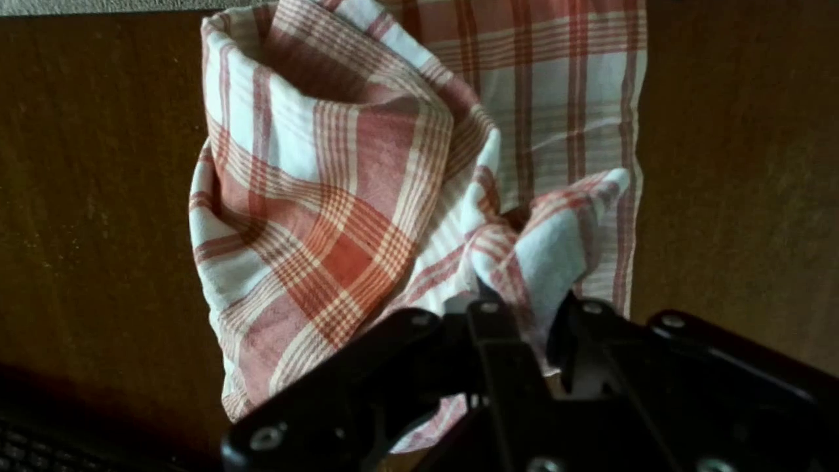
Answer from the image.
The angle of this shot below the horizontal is 70 deg.
